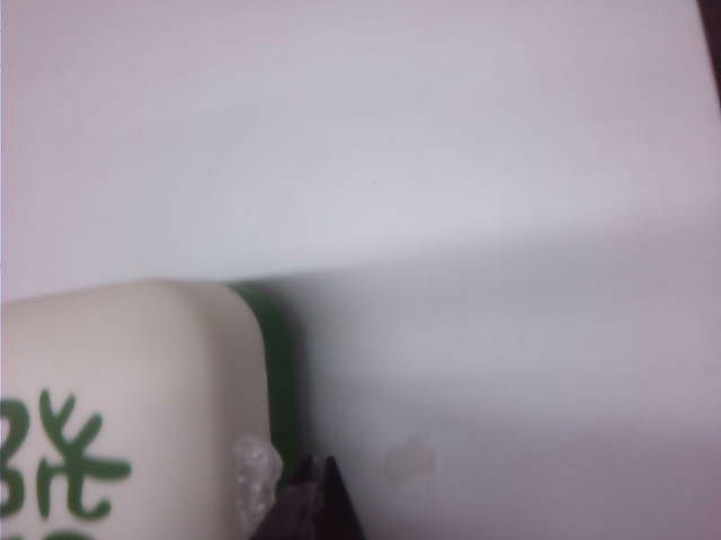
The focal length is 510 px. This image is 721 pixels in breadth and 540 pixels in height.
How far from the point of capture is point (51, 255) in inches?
8.39

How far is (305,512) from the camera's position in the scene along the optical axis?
83mm

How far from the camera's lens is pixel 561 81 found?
156mm

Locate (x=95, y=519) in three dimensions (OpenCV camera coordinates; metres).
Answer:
(-0.060, 0.055, 0.113)

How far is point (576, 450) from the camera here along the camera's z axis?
14.4cm

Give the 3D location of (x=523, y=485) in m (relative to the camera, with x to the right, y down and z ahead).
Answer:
(0.045, 0.062, 0.147)

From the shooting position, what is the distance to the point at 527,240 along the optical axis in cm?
15.5

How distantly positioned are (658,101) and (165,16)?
7.17 inches

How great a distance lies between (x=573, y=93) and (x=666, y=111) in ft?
0.084

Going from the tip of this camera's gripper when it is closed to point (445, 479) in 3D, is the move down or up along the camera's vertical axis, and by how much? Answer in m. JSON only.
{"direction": "down", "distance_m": 0.026}

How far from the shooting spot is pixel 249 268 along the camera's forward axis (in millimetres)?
184

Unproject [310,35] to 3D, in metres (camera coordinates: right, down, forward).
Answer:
(-0.020, -0.084, 0.185)

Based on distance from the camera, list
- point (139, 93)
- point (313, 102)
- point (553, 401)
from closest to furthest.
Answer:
point (553, 401), point (313, 102), point (139, 93)

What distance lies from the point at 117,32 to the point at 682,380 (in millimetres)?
239

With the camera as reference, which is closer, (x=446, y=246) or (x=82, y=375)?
(x=82, y=375)

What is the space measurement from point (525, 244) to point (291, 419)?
0.093 m

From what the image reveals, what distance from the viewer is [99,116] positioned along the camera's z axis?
0.212 m

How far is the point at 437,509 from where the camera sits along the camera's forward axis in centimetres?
15.4

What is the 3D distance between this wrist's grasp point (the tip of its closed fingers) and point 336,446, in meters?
0.074

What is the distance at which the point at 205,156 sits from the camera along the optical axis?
19.5 cm

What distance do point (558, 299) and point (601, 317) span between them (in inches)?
0.48

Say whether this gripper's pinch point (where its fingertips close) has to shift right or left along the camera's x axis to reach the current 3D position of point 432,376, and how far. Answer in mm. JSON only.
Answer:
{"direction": "right", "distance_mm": 29}

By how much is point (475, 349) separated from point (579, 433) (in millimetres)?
36

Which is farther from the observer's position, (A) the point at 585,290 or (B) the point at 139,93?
(B) the point at 139,93

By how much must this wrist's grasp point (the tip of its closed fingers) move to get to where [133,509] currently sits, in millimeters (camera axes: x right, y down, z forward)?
(-41, 15, 15)

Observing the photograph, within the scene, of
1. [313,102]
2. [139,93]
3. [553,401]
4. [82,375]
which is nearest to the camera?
[82,375]

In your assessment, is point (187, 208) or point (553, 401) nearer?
point (553, 401)
